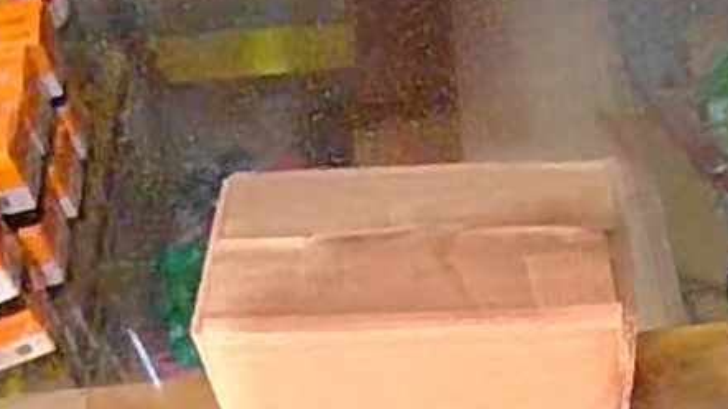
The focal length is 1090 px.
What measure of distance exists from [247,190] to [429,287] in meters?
0.068

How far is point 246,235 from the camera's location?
0.322 meters

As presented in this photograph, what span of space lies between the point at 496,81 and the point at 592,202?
13.76 inches

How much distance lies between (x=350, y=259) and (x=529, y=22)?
1.168 ft

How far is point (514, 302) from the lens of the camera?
0.301 m

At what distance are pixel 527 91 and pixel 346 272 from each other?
363 mm

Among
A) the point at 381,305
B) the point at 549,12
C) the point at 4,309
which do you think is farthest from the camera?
the point at 549,12

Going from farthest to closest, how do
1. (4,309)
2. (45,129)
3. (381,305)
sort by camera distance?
(45,129)
(4,309)
(381,305)

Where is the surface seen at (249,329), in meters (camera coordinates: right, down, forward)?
(-0.032, 0.034, 0.307)

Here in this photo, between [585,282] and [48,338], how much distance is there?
0.185 metres

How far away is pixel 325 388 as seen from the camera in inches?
12.68

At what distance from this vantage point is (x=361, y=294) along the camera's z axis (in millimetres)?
309

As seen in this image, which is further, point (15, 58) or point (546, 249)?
point (15, 58)

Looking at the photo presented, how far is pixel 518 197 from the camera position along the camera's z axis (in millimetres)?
321

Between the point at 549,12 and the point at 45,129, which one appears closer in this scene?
the point at 45,129

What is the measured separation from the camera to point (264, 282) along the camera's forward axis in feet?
1.023

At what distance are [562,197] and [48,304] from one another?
7.24 inches

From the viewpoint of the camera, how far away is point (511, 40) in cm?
64.7

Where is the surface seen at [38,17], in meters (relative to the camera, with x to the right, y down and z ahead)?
(-0.118, -0.068, 0.401)

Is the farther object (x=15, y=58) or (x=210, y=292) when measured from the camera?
(x=15, y=58)

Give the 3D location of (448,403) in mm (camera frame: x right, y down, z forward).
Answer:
(25, 59, 325)

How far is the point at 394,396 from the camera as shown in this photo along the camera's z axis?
0.324 meters

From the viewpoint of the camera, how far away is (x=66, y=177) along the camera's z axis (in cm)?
41.9
